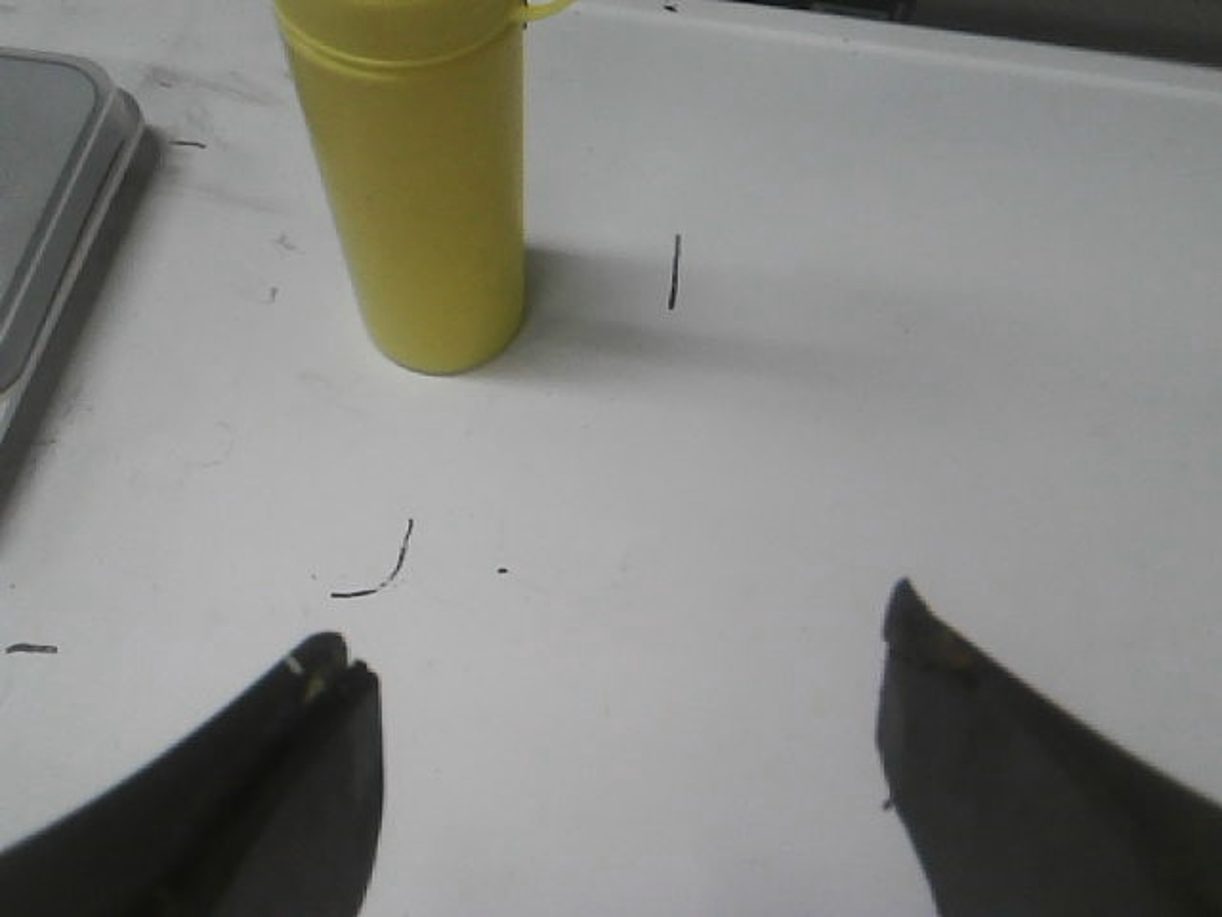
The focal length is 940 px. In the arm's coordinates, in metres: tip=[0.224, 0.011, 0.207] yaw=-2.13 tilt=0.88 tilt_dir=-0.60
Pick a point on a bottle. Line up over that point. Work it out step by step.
Bottle: pixel (409, 85)
Where the gripper would land: (594, 865)
Gap right in the image ≈ -0.049 m
Gap up in the image ≈ 0.162 m
Image right, in the arm's axes = (cos(yaw), sin(yaw)) = (cos(-2.13), sin(-2.13)) = (-0.531, -0.848)
Image up, in the arm's axes = (-sin(yaw), cos(yaw)) = (0.848, -0.531)
Move = gap right * image right + gap up * image up = -0.049 * (-0.531, -0.848) + 0.162 * (0.848, -0.531) = (0.163, -0.044) m
Target = tip + move = (0.224, 0.011) + (0.163, -0.044) = (0.387, -0.033) m
Length of the move = sqrt(0.163^2 + (-0.044)^2) = 0.169 m
Lined up already (within 0.02 m)? 0.169 >= 0.02, so no
